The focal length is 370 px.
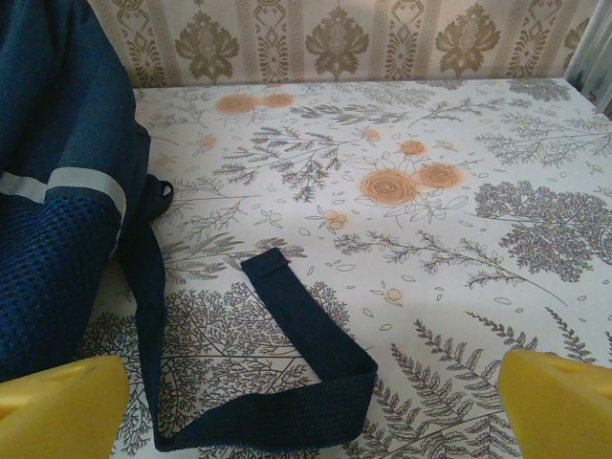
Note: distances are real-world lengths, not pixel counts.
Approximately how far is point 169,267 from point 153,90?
248 millimetres

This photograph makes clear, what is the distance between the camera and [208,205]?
0.862ft

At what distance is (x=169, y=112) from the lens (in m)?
0.356

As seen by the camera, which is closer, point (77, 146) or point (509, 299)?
point (77, 146)

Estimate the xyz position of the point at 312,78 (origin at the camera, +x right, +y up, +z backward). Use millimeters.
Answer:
(4, 174, -430)

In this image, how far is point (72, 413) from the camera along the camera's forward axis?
0.074 metres

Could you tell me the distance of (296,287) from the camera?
0.212 meters

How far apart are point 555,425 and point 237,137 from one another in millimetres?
297

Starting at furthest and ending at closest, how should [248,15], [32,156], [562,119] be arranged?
[248,15] → [562,119] → [32,156]

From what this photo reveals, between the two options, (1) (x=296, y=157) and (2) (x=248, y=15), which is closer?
(1) (x=296, y=157)

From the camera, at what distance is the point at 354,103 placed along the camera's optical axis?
0.359 meters

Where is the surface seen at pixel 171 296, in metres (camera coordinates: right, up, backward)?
(-0.077, -0.038, -0.210)

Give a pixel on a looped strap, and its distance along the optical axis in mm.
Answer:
[316, 335], 191 mm

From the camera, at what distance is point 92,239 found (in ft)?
0.492

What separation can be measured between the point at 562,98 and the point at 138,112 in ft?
1.356

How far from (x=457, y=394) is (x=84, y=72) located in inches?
9.61

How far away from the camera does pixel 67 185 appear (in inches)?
6.00

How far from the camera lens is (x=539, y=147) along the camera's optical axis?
30.3 centimetres
